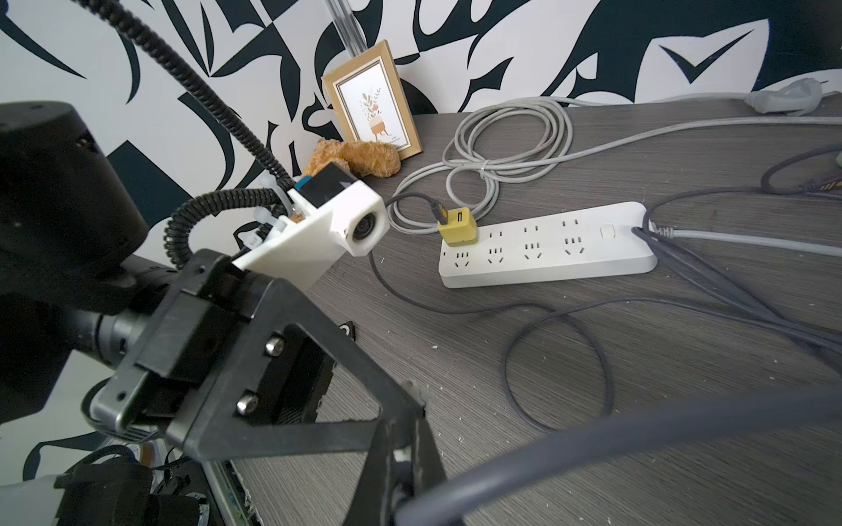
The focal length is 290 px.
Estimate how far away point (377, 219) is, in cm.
17.7
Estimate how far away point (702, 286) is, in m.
0.27
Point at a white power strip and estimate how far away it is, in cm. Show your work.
Position in the image: (546, 254)
Opposite edges: (541, 216), (549, 281)
Span in pixels = sqrt((549 - 541)^2 + (281 - 216)^2) = 65 px
Real span ≈ 7.6 cm
Depth = focal length * real span / span in pixels = 290 * 7.6 / 65 = 33.9 cm
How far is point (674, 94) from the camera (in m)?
0.42
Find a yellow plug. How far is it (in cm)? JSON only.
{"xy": [457, 226], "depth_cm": 34.9}
